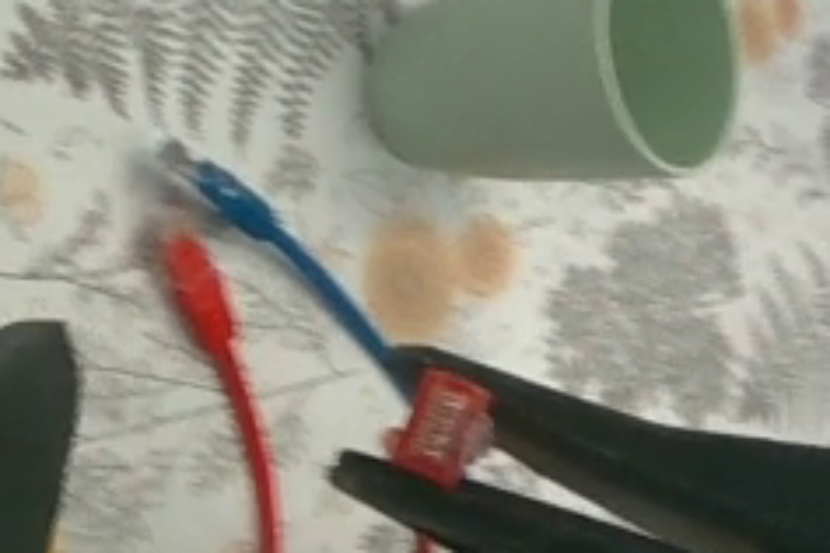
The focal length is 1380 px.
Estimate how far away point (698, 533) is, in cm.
18.7
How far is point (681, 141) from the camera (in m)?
0.433
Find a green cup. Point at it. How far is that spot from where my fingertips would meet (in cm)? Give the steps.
Where the fingertips would meet: pixel (454, 364), depth ≈ 14.9 cm
Green cup: pixel (583, 61), depth ≈ 38.7 cm
Ahead = object depth − fingertip depth = 38.7 − 14.9 = 23.8 cm
Right of the fingertips ≈ 3.4 cm
Down from the fingertips ≈ -5.6 cm
Straight-line distance = √(ahead² + right² + down²) = √(23.8² + 3.4² + (-5.6)²) = 24.7 cm
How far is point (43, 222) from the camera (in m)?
0.364
